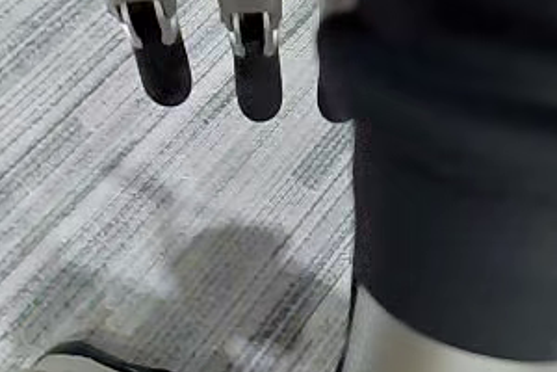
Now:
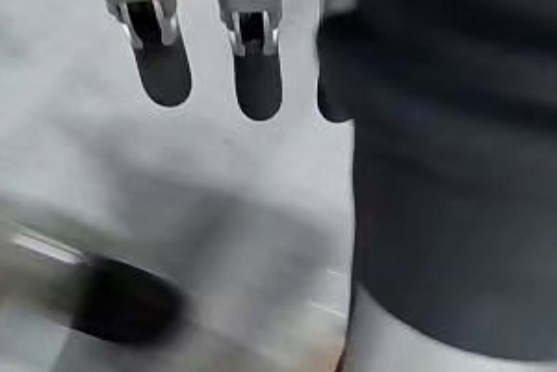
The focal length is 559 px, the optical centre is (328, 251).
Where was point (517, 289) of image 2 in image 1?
on the gripper
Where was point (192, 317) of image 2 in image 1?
out of view
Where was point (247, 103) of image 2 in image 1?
on the gripper
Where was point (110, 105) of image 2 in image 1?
[197, 234]
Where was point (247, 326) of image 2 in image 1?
out of view
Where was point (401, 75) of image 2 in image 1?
on the gripper
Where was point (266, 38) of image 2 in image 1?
on the gripper
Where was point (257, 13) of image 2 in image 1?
on the gripper
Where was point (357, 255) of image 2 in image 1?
on the gripper
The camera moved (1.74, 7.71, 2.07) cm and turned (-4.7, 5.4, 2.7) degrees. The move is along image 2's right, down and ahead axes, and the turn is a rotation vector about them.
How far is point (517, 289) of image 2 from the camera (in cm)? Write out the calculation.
In image 1: it moves with the camera, so can't triangulate
Estimated depth ≈ 6.3 cm
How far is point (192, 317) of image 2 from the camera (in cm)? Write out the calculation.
In image 1: out of view, so can't triangulate
Estimated depth ≈ 48.4 cm
